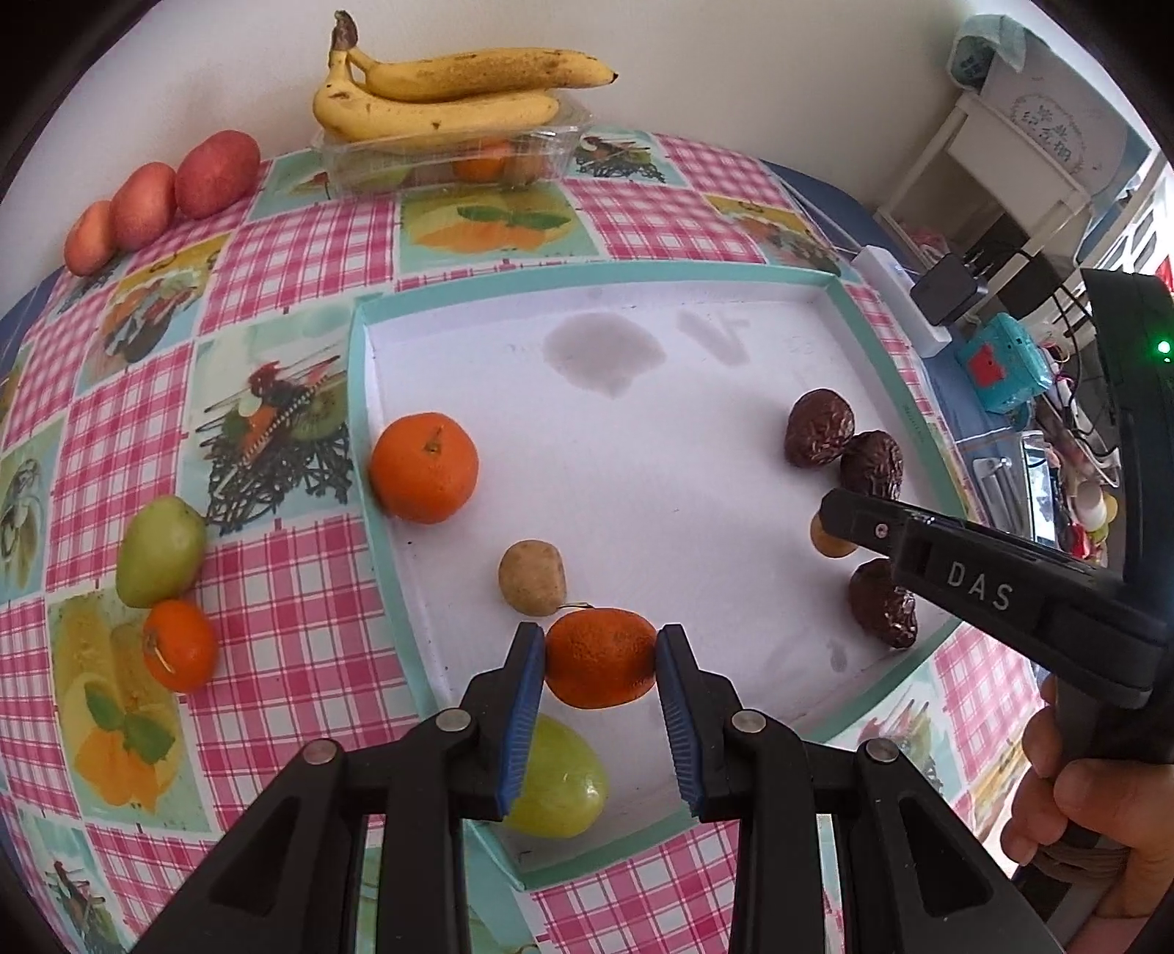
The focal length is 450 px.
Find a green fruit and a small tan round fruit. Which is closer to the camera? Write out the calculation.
Green fruit: pixel (564, 787), depth ≈ 11.4 cm
Small tan round fruit: pixel (532, 577), depth ≈ 14.5 cm
Compare the depths: 11.4 < 14.5
Answer: green fruit
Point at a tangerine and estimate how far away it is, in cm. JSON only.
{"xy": [422, 472], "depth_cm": 13.7}
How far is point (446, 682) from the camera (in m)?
0.15
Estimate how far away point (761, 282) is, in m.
0.24
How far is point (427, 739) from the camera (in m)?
0.07
